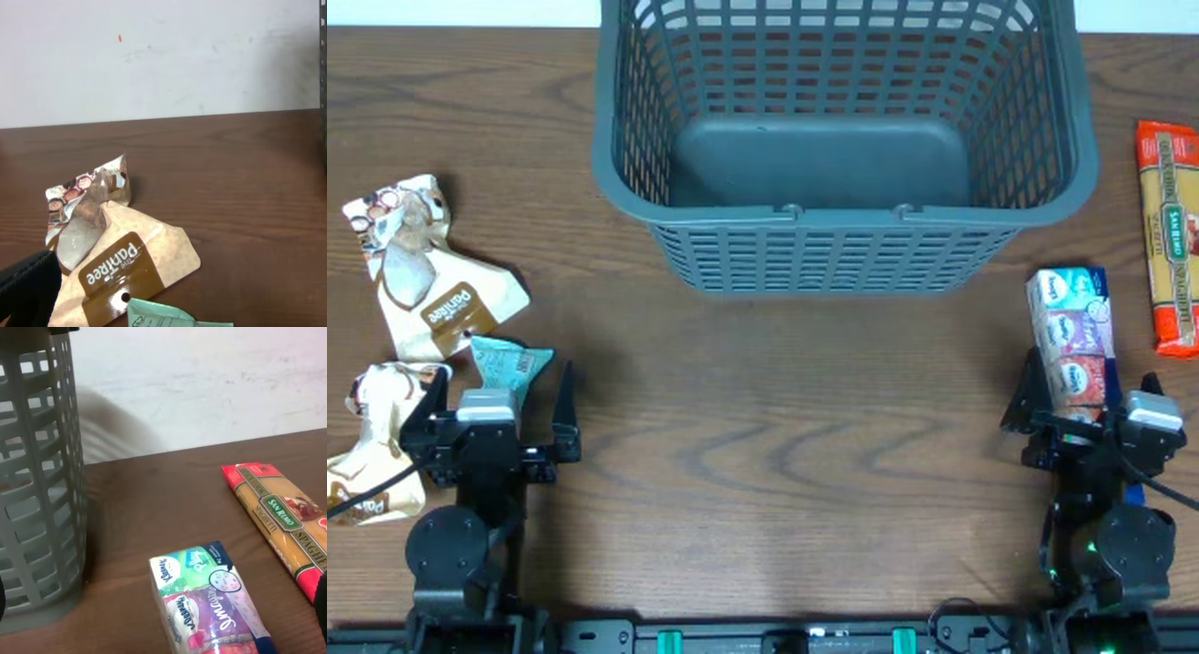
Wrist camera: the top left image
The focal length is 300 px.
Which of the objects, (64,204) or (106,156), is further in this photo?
(106,156)

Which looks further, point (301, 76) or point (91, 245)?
point (301, 76)

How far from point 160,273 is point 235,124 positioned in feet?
1.205

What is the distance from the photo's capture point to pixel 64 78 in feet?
2.091

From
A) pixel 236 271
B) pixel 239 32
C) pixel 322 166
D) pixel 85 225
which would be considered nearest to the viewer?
pixel 236 271

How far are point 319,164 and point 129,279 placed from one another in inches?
12.14

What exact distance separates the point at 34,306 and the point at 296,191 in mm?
347

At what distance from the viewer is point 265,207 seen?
352 mm

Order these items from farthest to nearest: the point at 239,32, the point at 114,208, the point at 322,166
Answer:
the point at 239,32
the point at 322,166
the point at 114,208

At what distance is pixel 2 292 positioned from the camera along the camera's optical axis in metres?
0.074

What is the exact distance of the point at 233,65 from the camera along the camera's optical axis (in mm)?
557

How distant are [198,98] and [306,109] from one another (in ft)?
0.726

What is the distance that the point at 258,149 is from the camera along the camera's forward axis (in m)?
0.469

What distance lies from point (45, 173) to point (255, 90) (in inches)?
16.43

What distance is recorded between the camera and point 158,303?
247 millimetres

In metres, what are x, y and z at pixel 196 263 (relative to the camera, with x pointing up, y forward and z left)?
(-0.099, 0.290, -0.033)

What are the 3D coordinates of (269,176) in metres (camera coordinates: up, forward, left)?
(-0.019, 0.402, -0.150)

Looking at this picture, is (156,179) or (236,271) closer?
(236,271)

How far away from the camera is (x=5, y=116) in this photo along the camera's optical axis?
0.715 meters

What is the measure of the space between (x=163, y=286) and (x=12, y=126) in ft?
1.990

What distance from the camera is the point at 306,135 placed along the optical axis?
48.3 centimetres

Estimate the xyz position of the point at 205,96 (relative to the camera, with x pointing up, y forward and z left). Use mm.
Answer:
(137, 602, -88)

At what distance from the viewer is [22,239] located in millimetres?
385
